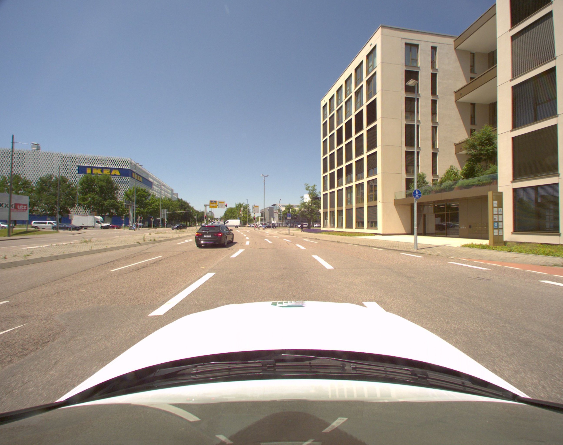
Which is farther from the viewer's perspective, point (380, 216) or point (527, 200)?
point (380, 216)

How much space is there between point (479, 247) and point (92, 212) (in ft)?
309

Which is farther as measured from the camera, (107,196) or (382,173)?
(107,196)

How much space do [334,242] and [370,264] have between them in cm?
1024

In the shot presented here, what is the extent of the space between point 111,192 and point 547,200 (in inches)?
4047

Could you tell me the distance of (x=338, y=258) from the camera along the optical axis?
8.60m

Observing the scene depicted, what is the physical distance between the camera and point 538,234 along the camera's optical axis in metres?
13.4

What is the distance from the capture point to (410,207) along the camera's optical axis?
88.8ft

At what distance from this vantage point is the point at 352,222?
107ft

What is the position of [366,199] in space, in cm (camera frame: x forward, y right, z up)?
(2930, 1134, 294)

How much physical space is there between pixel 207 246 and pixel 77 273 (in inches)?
284

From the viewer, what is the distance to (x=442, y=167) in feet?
91.4

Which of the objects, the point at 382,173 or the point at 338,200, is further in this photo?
the point at 338,200

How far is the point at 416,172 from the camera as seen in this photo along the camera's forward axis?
90.1ft

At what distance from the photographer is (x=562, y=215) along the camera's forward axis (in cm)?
1240

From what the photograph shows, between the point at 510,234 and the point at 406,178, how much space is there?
545 inches

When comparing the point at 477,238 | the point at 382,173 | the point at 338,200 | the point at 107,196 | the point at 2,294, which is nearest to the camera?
the point at 2,294

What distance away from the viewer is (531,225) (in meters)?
14.0

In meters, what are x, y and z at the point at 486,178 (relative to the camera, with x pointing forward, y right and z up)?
(18.41, 17.60, 3.71)

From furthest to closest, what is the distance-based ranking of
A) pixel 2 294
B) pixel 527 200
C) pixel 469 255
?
pixel 527 200, pixel 469 255, pixel 2 294

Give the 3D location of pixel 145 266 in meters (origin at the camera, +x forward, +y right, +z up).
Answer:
(7.49, -4.96, -1.58)

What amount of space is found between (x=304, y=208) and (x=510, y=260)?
48.2m

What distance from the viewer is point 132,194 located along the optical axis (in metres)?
76.5
